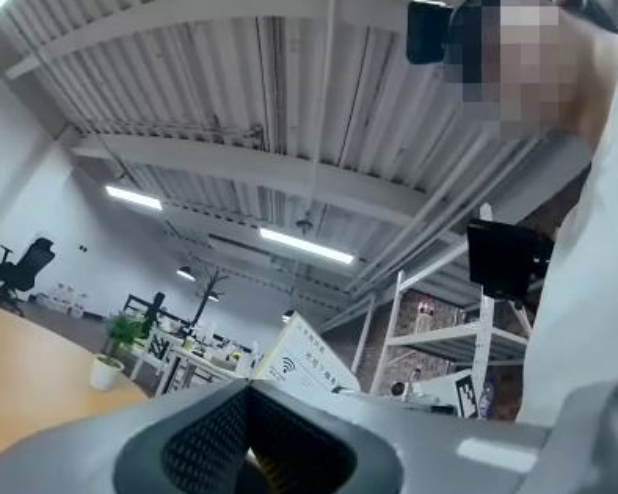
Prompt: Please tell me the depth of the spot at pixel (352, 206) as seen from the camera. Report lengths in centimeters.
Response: Somewhere near 260.2 cm.

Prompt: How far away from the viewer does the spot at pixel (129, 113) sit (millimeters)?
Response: The camera is 2343 mm from the spot at pixel (129, 113).

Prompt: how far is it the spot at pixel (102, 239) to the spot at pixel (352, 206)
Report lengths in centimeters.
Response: The distance is about 506.6 cm.

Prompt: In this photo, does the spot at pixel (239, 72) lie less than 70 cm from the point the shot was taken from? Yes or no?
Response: no

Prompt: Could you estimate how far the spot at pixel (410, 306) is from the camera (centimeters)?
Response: Somewhere near 304.6 cm.

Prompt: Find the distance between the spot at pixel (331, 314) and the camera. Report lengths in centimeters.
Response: Maybe 518.5 cm.

